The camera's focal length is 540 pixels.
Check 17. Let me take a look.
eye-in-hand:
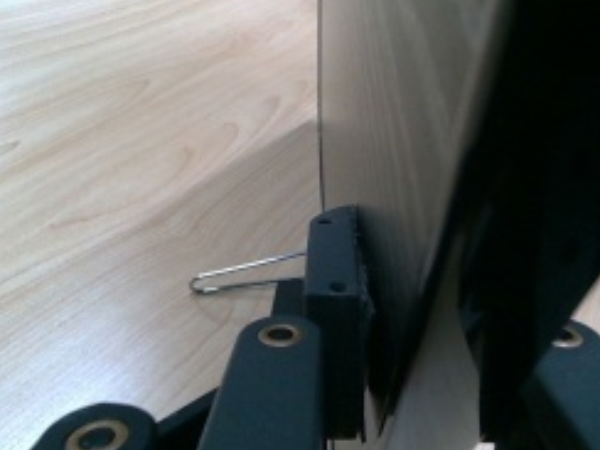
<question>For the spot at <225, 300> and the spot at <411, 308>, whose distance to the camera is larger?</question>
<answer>spot at <225, 300></answer>
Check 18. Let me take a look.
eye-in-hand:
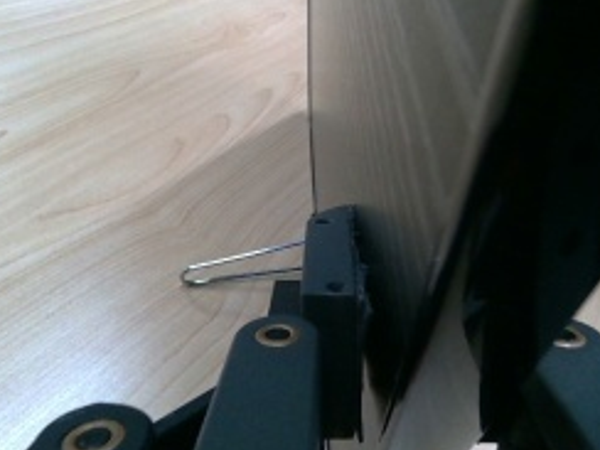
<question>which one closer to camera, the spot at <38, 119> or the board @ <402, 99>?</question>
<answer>board @ <402, 99></answer>
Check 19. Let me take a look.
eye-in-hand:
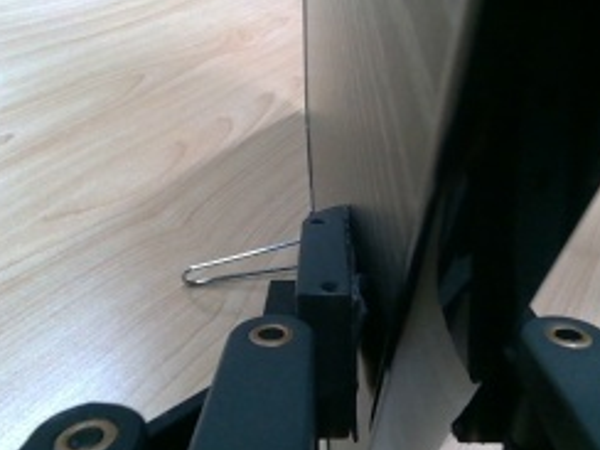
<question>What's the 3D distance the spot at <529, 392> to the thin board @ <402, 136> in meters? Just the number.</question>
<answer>0.038</answer>
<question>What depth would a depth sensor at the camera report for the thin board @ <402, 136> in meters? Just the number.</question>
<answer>0.066</answer>
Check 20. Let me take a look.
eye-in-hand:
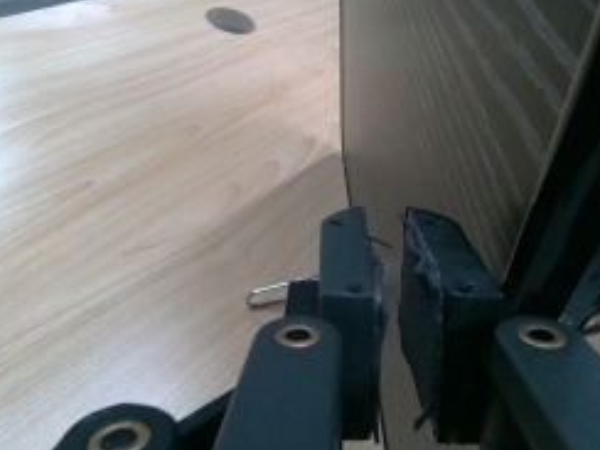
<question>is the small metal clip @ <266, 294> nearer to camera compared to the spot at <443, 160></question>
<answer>no</answer>
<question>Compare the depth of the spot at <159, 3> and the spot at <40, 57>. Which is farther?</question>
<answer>spot at <159, 3></answer>
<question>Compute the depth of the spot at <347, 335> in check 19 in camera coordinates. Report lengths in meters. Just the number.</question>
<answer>0.083</answer>
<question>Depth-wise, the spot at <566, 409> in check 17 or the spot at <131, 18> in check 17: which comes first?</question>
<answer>spot at <566, 409> in check 17</answer>
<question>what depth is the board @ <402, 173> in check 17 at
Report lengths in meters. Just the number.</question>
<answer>0.069</answer>
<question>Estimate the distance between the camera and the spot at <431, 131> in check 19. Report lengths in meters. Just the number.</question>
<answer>0.053</answer>
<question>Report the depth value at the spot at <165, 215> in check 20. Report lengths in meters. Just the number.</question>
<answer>0.346</answer>
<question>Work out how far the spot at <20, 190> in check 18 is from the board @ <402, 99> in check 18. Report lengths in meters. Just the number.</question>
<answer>0.263</answer>
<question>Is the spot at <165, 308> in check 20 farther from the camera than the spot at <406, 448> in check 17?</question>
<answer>yes</answer>
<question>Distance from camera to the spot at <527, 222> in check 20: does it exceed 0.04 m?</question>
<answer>yes</answer>
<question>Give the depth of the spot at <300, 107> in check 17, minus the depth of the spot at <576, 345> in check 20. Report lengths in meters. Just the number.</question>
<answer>0.333</answer>
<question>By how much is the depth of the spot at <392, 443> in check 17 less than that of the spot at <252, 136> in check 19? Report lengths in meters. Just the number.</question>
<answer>0.285</answer>
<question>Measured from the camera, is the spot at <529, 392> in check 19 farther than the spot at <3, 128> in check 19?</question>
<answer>no</answer>
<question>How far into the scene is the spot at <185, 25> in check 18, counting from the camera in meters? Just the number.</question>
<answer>0.415</answer>
